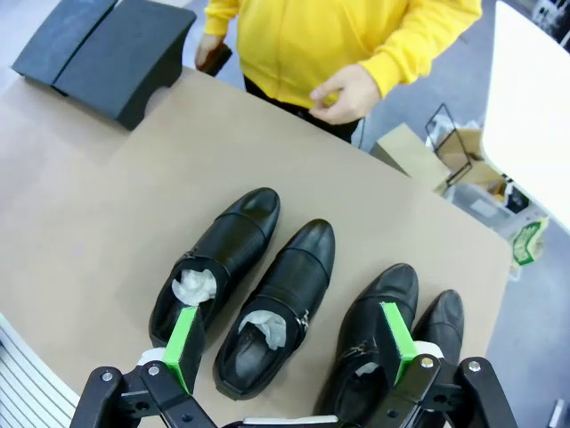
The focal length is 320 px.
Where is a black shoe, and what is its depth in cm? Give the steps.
Position in the image: (289, 292)
Edges: (252, 292), (307, 329)
Span in pixels = √((307 − 252)² + (329 − 292)²) = 66 px
Actual span ≈ 7.6 cm
Depth = focal length × actual span ÷ span in pixels = 320 × 7.6 ÷ 66 = 36.8 cm
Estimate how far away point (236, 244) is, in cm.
40.5
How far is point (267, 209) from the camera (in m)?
0.456
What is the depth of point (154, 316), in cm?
35.3
